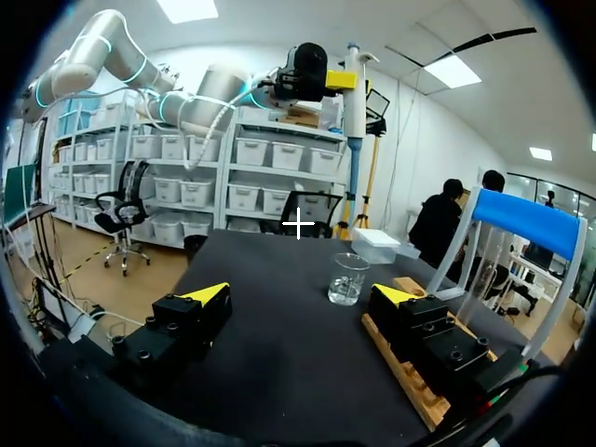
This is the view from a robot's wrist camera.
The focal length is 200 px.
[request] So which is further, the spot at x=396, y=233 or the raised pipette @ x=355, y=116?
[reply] spot at x=396, y=233
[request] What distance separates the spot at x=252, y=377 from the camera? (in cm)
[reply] 16.2
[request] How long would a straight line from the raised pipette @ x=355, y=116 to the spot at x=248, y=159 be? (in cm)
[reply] 158.7
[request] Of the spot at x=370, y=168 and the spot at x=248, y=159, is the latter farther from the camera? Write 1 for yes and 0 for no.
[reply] 0
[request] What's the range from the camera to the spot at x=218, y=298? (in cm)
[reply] 9.1
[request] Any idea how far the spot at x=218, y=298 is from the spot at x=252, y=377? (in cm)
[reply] 15.4
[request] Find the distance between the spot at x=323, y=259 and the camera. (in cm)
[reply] 51.6
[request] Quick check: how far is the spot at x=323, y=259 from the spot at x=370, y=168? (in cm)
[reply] 215.5
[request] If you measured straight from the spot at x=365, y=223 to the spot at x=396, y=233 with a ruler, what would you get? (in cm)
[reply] 96.6
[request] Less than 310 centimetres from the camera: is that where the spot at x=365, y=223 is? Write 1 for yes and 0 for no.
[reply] 1
